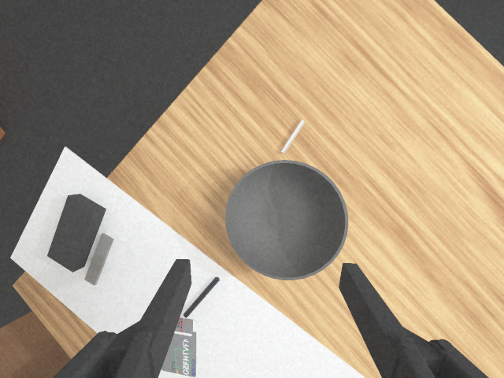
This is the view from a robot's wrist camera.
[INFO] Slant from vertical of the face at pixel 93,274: 89 deg
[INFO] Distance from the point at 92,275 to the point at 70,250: 1.9 inches
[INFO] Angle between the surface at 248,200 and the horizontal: 49 deg
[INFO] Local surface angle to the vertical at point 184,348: 90 deg
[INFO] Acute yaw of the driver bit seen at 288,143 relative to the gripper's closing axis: 58 deg
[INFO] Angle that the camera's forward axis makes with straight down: 12 deg
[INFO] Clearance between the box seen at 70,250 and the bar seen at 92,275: 0.4 inches
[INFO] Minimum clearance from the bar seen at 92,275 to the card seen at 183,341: 4.3 inches
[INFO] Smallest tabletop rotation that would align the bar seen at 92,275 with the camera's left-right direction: 64 deg
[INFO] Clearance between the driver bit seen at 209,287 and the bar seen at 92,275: 5.5 inches
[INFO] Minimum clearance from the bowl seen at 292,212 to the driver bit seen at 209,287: 2.7 inches
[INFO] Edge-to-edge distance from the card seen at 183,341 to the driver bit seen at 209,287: 0.2 inches
